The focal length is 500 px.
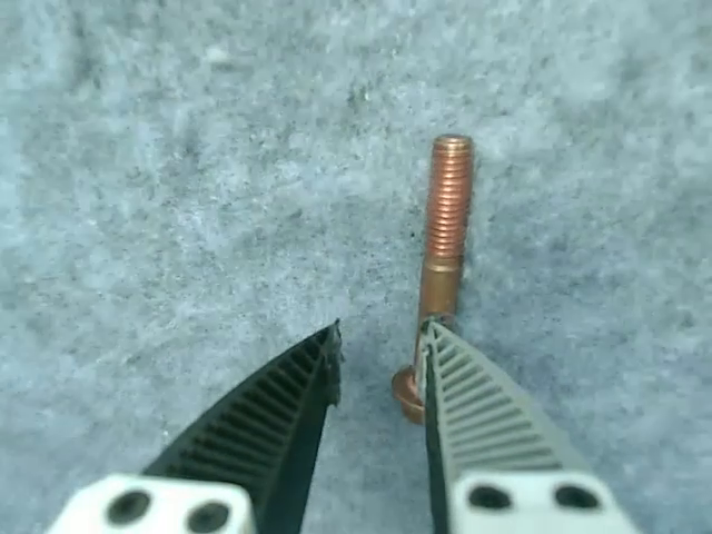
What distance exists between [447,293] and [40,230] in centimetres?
10.5

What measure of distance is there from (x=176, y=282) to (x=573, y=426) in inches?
4.75

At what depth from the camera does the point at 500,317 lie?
13.4 centimetres

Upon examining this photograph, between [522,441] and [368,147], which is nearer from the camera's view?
[522,441]

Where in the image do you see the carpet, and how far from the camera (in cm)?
(167, 167), 12.1 cm

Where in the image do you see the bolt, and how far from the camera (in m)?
(445,223), 0.118 m

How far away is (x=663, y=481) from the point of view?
6.12 inches

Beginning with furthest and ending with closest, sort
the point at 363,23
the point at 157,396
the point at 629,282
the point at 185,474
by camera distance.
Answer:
the point at 157,396
the point at 629,282
the point at 363,23
the point at 185,474

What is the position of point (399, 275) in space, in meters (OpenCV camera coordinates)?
(0.011, 0.002, 0.130)

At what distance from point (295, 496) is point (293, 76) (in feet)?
0.287

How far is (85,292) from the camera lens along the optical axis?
0.447 ft

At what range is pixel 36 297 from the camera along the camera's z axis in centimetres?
13.8

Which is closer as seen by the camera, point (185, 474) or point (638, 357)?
point (185, 474)

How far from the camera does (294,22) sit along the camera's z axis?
0.107 meters

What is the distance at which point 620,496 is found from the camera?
0.159 meters

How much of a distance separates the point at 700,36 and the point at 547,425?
8.8 centimetres

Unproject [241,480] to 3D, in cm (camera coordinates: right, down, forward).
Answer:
(-1.9, 3.5, 8.4)

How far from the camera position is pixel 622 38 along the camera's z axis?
106 mm

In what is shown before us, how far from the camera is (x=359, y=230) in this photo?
0.126m
